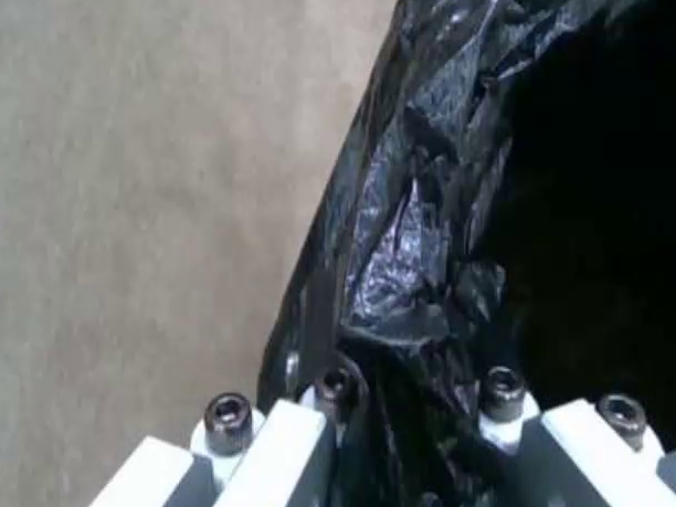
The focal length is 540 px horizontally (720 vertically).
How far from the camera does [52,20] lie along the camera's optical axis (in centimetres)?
52.8

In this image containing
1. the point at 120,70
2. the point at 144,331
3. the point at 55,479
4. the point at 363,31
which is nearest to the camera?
the point at 55,479

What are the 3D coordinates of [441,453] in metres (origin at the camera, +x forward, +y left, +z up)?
(0.092, -0.018, -0.025)

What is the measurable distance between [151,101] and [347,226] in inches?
18.16

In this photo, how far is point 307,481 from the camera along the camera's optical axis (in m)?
0.08

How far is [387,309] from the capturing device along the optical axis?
0.332ft

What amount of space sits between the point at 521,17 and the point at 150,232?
41.3 cm

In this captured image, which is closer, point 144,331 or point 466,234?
point 466,234

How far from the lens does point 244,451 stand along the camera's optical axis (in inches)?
3.70

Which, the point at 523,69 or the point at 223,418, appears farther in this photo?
the point at 523,69

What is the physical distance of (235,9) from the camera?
590 millimetres

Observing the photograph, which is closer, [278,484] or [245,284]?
[278,484]

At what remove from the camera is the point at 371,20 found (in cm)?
63.2

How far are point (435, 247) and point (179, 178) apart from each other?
43.1cm

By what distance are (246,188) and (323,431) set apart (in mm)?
438

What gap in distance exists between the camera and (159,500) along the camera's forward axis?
78mm

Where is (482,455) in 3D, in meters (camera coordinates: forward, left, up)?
(0.092, -0.025, -0.026)

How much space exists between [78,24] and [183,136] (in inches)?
5.48

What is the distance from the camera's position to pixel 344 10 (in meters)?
0.63

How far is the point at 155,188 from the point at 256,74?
0.14 m

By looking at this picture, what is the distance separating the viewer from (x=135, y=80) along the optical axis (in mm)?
527

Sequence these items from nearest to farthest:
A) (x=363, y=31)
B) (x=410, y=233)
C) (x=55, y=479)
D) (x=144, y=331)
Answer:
(x=410, y=233) < (x=55, y=479) < (x=144, y=331) < (x=363, y=31)

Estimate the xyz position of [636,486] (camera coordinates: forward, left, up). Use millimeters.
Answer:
(73, -41, -24)
